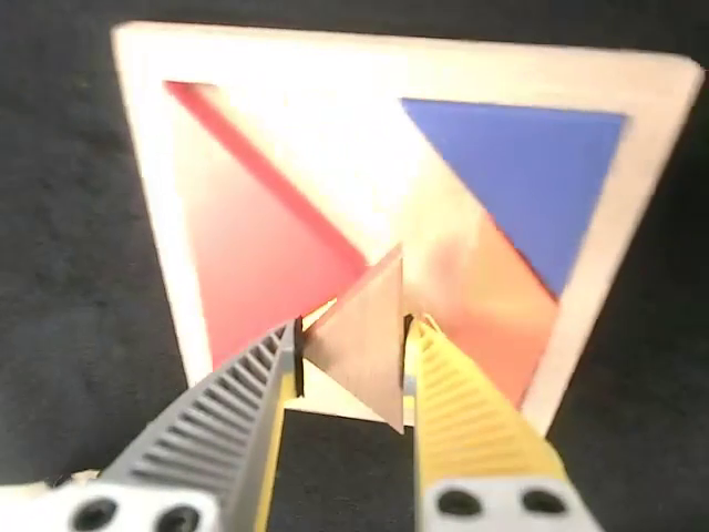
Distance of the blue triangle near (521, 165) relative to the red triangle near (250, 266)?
about 7.6cm
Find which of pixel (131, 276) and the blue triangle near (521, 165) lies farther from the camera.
pixel (131, 276)
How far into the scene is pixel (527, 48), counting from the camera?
about 10.2cm
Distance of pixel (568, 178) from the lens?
about 11.5cm
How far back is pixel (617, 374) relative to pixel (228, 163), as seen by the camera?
about 2.2cm
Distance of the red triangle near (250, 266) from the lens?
about 14.4cm
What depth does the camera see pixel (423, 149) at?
about 11.8cm
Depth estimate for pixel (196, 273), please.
about 14.8cm
